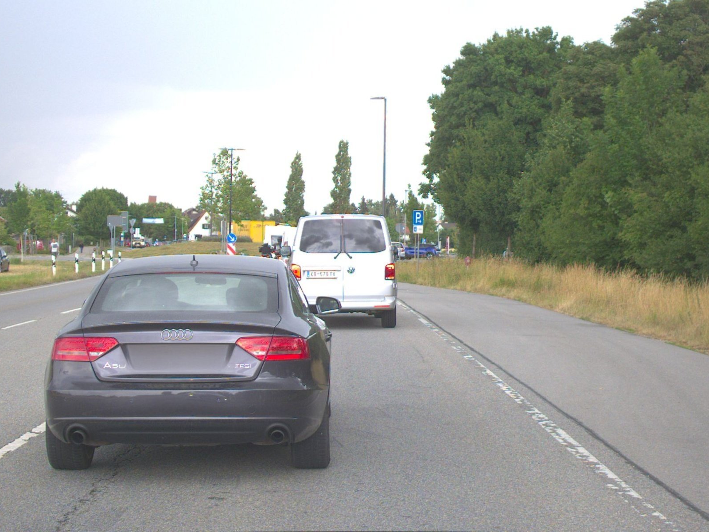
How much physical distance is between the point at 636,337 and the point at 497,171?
43.9 metres

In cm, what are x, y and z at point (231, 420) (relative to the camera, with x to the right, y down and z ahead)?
(-71, 89, 880)

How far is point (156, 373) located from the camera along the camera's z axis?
29.2ft

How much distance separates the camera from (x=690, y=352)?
74.0 ft

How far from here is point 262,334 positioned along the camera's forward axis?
8.94 m

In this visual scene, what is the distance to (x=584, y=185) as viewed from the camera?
194 ft

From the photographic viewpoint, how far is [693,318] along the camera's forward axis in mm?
27195

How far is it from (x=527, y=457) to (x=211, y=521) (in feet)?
10.5

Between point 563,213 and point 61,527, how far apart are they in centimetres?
5039

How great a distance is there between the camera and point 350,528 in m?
8.06

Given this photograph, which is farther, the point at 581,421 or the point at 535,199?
the point at 535,199

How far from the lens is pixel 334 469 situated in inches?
382

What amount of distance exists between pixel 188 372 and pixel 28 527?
4.48 ft

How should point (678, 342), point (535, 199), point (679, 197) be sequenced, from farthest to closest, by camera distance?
point (535, 199) → point (679, 197) → point (678, 342)

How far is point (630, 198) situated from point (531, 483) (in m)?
38.5

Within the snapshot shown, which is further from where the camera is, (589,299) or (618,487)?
(589,299)

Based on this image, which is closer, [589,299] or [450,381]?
[450,381]

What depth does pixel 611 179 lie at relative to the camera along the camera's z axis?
49.2 meters

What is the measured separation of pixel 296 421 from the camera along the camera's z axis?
9.01 m

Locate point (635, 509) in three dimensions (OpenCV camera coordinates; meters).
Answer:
(1.60, 1.37, 8.63)

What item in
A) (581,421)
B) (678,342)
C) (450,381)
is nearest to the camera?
(581,421)

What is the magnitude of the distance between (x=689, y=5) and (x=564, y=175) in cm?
1356

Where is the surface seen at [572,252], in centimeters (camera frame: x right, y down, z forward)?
(744, -48, 5190)
